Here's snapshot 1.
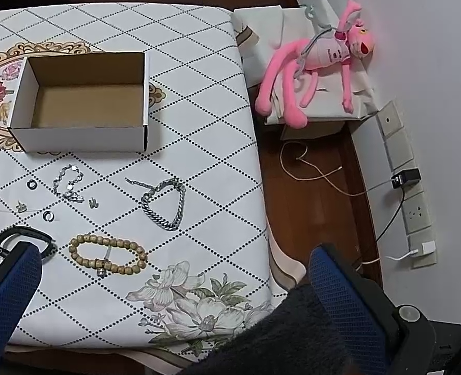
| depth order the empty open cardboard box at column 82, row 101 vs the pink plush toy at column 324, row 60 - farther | The pink plush toy. |
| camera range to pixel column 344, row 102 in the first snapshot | 86.2 centimetres. |
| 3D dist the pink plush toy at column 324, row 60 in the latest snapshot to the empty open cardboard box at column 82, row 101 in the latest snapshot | 69.6 centimetres. |
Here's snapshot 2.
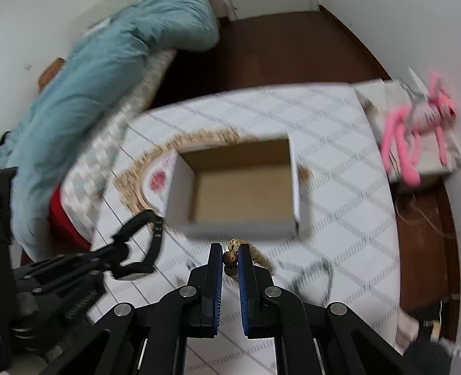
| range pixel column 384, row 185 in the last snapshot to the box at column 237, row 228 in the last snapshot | 24.0 centimetres. |
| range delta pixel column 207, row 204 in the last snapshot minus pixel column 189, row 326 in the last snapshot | 28.2 centimetres. |
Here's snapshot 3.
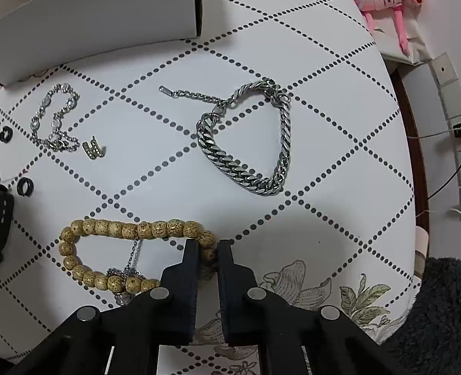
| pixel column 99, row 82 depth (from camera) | 13.0 centimetres. |
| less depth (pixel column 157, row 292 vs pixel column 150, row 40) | Pixel column 157, row 292. |
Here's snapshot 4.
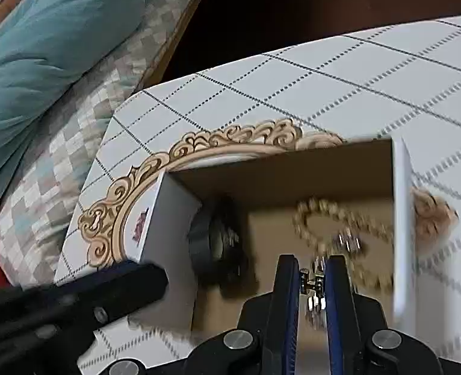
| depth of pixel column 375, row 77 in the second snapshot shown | 92.6 centimetres. |
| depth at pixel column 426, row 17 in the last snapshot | 90.7 centimetres. |
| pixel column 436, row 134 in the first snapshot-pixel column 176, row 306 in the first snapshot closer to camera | Pixel column 176, row 306 in the first snapshot. |
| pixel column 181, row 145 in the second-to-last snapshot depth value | 13.2 centimetres. |
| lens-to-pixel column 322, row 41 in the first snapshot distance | 83.5 centimetres. |
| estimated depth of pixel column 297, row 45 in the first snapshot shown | 87.4 centimetres. |
